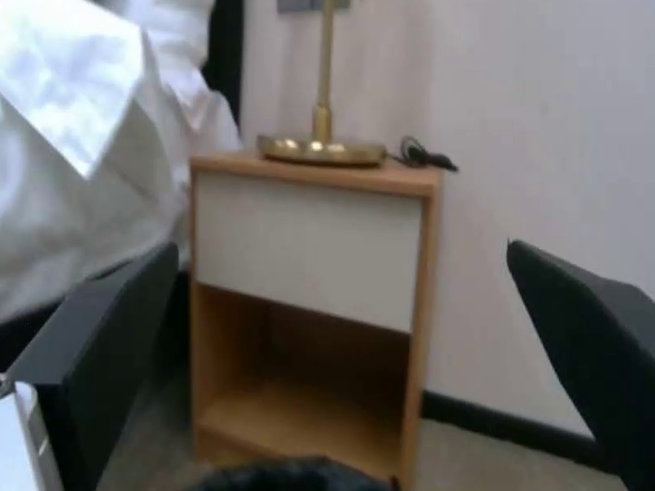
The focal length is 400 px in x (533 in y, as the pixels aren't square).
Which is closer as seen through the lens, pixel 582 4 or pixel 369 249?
pixel 369 249

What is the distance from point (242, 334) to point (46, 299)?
435 millimetres

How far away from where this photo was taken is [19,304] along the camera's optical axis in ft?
1.399

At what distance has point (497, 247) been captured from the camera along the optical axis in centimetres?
83.4

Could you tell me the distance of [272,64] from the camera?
919 millimetres

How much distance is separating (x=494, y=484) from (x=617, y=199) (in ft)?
1.501

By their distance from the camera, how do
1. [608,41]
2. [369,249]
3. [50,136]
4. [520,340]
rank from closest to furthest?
[50,136] < [369,249] < [608,41] < [520,340]

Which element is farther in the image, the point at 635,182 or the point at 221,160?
the point at 635,182

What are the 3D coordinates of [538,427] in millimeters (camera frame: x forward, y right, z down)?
(860, 443, 289)

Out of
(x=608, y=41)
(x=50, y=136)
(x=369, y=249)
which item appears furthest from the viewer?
(x=608, y=41)

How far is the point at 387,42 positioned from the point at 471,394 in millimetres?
601

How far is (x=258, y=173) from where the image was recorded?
0.600 m

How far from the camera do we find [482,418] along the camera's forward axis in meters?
0.889

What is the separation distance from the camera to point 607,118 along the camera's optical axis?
741 millimetres

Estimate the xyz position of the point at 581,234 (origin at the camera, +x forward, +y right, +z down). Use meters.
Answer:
(0.783, 0.483, -0.016)

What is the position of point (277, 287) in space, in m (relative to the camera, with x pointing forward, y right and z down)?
(0.631, -0.080, 0.049)

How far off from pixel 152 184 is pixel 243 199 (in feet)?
0.466

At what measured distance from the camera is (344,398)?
826 millimetres

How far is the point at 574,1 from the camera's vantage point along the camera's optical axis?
728 mm

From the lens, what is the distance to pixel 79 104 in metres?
0.387

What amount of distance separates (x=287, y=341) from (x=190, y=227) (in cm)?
39.8

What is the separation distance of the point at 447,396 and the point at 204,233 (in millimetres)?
606

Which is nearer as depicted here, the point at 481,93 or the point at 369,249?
the point at 369,249
